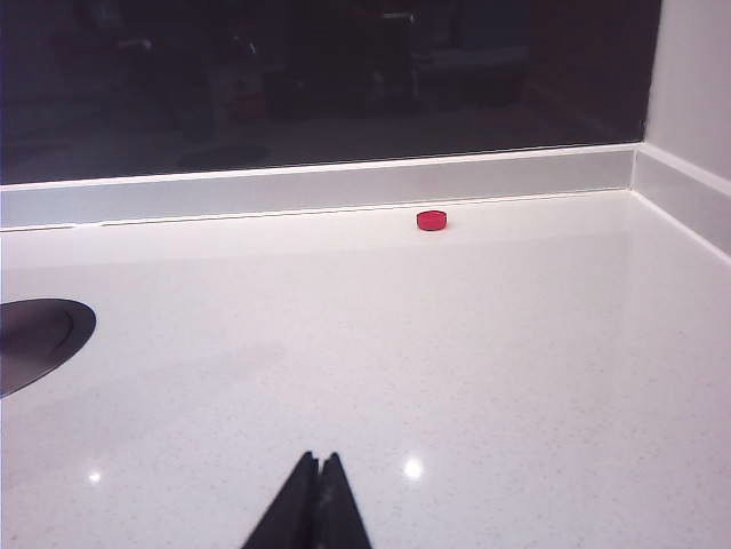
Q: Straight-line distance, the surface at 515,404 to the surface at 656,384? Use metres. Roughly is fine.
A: 0.08 metres
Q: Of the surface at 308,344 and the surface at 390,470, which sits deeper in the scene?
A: the surface at 308,344
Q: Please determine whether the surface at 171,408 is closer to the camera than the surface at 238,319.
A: yep
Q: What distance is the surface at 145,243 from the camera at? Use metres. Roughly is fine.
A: 0.58 metres
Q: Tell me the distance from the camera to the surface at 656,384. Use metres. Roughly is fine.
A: 0.30 metres
